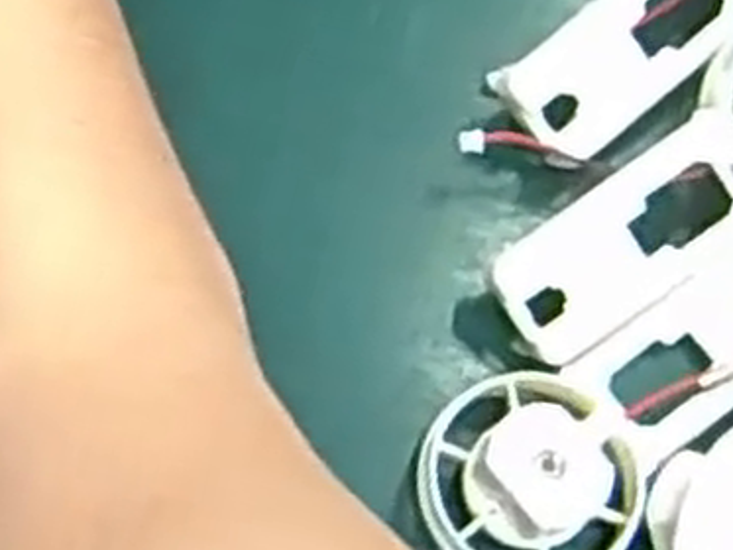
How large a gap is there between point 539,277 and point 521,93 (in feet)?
0.130

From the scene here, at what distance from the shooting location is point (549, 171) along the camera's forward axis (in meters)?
0.316

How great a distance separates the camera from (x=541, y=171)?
0.316 meters

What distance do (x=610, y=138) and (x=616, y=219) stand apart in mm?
23

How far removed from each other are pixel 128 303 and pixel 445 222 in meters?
0.122

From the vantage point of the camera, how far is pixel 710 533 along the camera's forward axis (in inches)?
10.61

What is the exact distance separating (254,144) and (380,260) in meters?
0.037

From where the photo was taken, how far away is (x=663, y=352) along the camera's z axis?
12.04 inches

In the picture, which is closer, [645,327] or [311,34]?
[645,327]

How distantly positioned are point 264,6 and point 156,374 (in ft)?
0.506

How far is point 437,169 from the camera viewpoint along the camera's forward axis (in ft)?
1.049

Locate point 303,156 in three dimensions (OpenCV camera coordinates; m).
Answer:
(-0.013, -0.025, 0.320)

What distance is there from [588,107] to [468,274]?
4.0 centimetres

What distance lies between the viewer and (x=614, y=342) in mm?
297

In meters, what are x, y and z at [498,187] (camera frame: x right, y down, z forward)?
(0.027, -0.018, 0.317)

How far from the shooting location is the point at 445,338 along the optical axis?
1.013 ft

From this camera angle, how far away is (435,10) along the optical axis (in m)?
0.335

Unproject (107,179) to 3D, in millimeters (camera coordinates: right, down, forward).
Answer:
(-37, -14, 218)

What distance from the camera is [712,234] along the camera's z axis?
0.300 m
